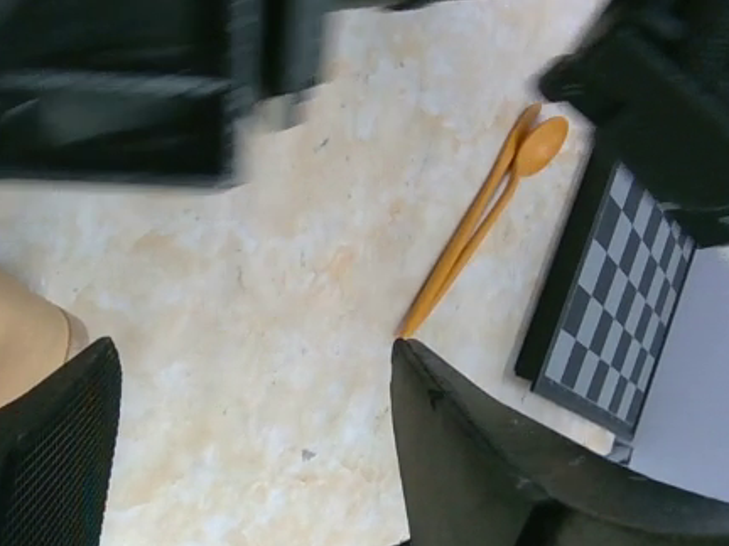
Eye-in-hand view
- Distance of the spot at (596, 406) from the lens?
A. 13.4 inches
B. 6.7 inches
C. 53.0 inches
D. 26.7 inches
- D.
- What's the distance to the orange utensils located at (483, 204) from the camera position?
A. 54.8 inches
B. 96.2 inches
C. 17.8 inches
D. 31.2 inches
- C.
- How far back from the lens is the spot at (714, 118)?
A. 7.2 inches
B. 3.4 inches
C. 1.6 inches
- A.
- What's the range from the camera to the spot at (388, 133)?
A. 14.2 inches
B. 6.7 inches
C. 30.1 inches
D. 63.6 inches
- A.
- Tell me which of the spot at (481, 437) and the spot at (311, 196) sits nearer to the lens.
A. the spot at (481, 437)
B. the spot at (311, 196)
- A.
